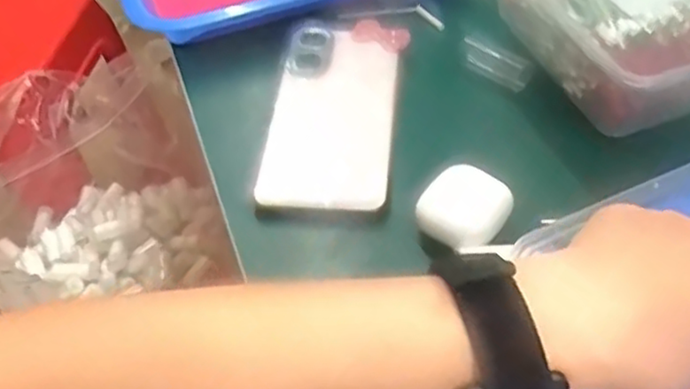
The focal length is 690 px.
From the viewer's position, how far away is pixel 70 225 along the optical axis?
86.2 centimetres

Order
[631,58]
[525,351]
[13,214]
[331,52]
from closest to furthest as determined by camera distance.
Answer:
[525,351], [631,58], [331,52], [13,214]

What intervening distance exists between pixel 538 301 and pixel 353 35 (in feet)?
1.032

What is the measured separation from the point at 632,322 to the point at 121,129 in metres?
0.892

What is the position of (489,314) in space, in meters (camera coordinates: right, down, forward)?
(0.046, 0.038, 0.221)

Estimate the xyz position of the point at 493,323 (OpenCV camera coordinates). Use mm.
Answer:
(47, 41, 220)

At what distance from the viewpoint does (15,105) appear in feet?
2.894

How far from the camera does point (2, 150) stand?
0.865 m

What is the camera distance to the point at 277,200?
410mm

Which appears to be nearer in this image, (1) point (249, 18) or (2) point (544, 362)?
(2) point (544, 362)

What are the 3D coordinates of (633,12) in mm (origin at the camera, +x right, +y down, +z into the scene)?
(161, -101, 385)

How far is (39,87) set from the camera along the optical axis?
93.3cm

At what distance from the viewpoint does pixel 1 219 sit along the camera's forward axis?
0.941 metres

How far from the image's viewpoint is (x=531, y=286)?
22.5cm

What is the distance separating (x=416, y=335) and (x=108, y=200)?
866 mm

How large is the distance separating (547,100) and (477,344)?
0.276 m

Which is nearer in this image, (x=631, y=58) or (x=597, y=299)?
(x=597, y=299)

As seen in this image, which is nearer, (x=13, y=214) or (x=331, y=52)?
(x=331, y=52)

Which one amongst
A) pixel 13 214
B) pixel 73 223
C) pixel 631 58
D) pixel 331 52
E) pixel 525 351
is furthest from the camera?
pixel 13 214

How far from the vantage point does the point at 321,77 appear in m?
0.475

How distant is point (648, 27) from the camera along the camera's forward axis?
0.379m

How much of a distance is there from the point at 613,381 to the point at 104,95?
3.116ft

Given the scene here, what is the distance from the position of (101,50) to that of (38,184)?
0.903ft
